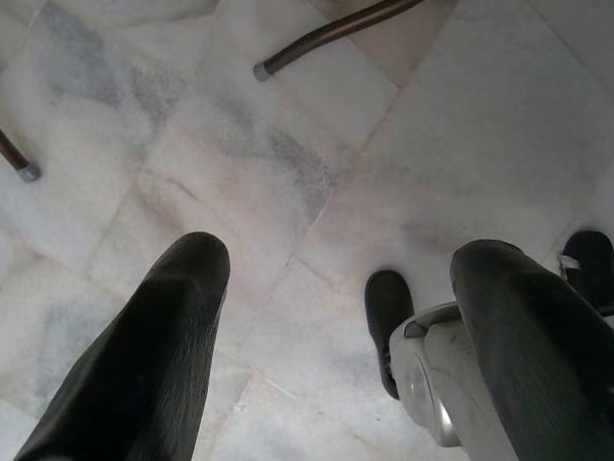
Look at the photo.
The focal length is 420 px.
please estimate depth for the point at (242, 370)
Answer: about 63.3 cm
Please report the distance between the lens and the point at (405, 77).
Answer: about 60.9 cm
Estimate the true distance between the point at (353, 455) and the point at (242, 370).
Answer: about 21.4 cm
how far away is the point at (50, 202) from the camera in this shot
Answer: about 65.1 cm
